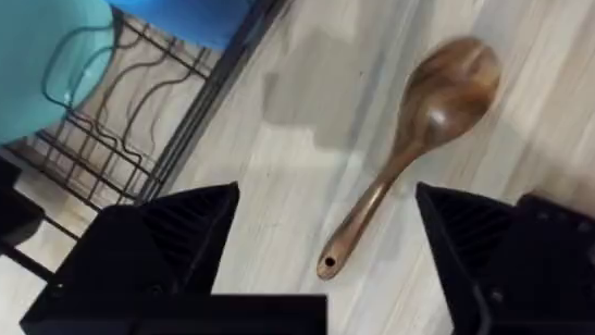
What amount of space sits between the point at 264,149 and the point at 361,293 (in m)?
0.17

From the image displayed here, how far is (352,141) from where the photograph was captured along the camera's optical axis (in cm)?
35.8

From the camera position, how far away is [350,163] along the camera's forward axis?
36.3 cm

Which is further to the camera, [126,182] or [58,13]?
[126,182]

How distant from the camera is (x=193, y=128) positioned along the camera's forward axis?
14.75 inches

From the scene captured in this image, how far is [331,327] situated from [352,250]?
0.293 feet

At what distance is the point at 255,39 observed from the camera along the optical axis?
34.6 centimetres

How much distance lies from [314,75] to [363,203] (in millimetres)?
124

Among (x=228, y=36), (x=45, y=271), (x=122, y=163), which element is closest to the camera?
(x=228, y=36)

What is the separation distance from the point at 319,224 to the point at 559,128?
228 mm

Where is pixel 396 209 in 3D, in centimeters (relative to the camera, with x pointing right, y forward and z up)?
(9.2, 36.7, -3.9)

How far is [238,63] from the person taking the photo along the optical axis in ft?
1.16

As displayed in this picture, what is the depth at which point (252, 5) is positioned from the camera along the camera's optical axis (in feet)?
0.99

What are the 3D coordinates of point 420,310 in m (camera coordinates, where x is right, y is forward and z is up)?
(0.121, 0.389, -0.140)

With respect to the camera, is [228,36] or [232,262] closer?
[228,36]

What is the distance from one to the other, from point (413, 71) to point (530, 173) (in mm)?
137

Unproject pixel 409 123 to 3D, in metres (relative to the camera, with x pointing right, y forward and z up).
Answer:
(0.094, 0.329, 0.037)

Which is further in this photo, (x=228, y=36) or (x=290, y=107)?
(x=290, y=107)

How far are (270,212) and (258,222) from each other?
16mm

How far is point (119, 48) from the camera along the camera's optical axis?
37.1 cm

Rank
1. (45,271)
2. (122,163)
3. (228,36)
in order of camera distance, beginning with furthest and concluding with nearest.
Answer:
(122,163) > (45,271) > (228,36)

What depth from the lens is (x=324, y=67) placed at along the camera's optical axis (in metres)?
0.35

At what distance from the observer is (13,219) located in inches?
14.43
